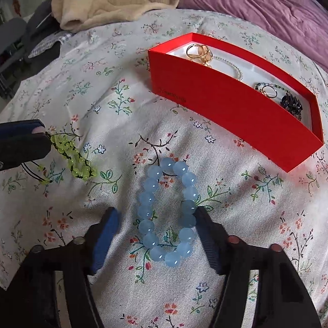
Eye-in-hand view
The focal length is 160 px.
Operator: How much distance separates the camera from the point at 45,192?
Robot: 117 mm.
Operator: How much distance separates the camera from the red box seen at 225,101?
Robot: 121 mm.
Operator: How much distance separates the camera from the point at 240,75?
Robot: 139 mm.
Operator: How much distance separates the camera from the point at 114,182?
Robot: 126 mm.
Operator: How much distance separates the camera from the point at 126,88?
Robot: 167 mm.
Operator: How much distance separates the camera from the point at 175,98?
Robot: 159 mm.
